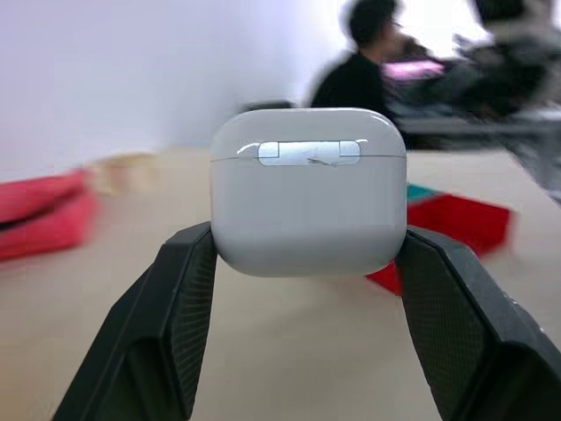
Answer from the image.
Q: Quick one: depth of the case at x=306, y=188?
A: It's 8.8 centimeters away.
Q: What's the camera depth reading for the spot at x=520, y=327?
A: About 5.8 centimeters.
Q: the spot at x=309, y=234 further than 6 centimeters from cam
Write 1 for yes and 0 for no.
A: 1
Q: Camera distance of the spot at x=300, y=170?
A: The depth is 8.8 centimeters.
Q: Camera distance of the spot at x=280, y=218?
A: Somewhere near 8.9 centimeters.
Q: Depth of the spot at x=205, y=281 from the viewer?
A: The spot at x=205, y=281 sits about 8.7 centimeters away.
Q: Distance of the spot at x=294, y=172 from the lens?
A: Maybe 8.8 centimeters.
Q: What's the depth of the spot at x=447, y=259 in this frame?
A: 7.3 centimeters from the camera.
